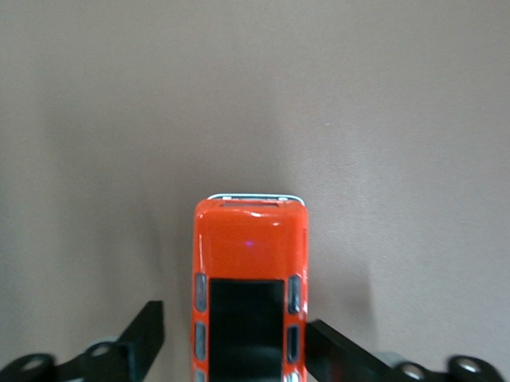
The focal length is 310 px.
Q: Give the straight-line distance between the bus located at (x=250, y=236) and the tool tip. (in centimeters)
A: about 6.2 cm
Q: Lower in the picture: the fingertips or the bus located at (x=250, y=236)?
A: the fingertips
